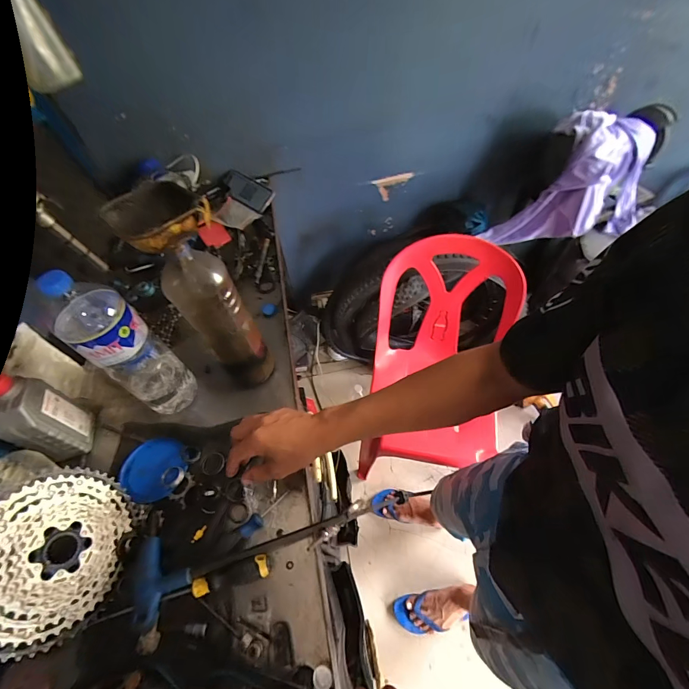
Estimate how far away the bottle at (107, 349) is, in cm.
52.1
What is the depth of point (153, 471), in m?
0.555
